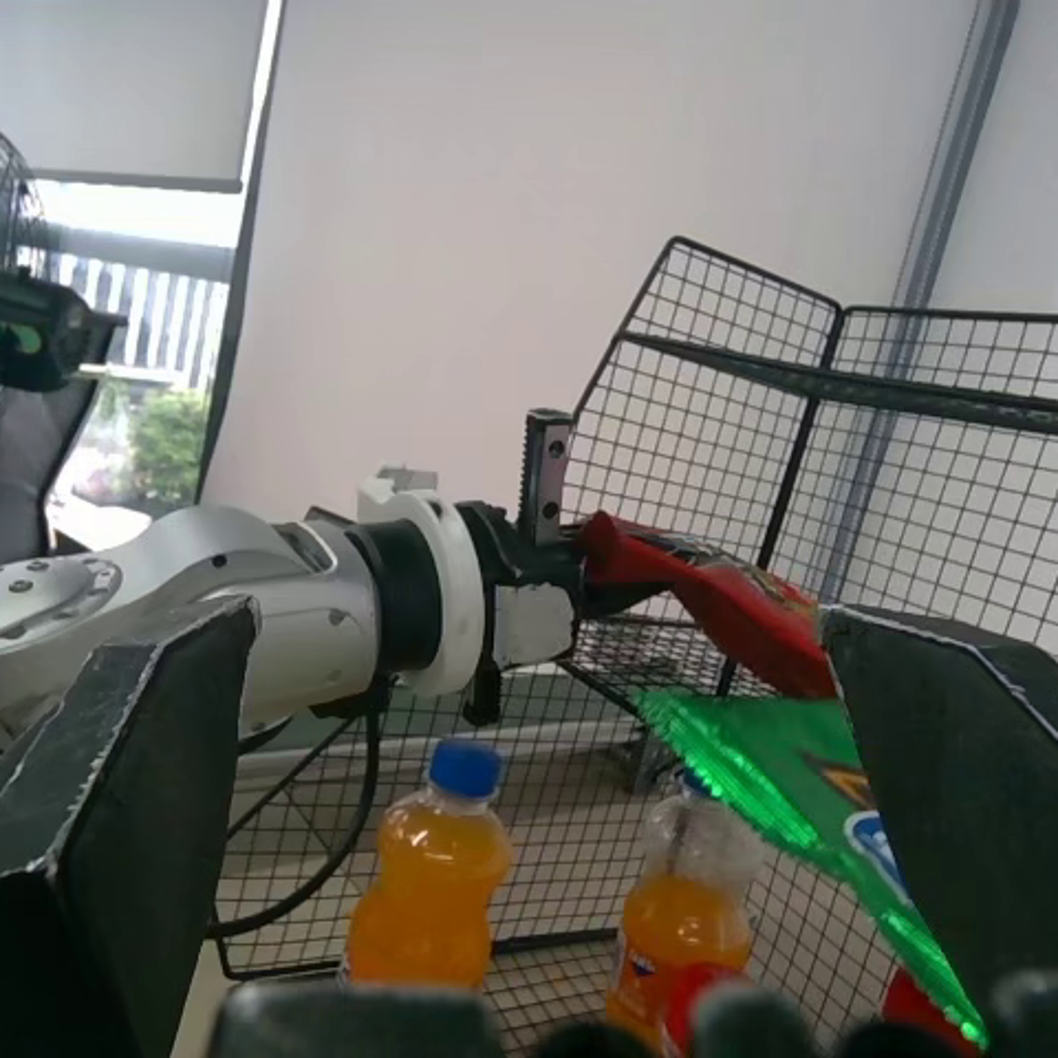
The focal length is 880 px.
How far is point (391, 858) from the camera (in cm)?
36.2
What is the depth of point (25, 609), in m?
0.223
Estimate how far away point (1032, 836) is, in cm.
6.9
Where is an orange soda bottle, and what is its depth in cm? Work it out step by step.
Location: (446, 849)
Edges: (379, 855), (502, 881)
Apparent size = √((502 − 379)² + (881 − 855)²) = 126 px
Physical size ≈ 5.3 cm
Distance = focal length × physical size ÷ apparent size = 880 × 5.3 ÷ 126 = 37.0 cm
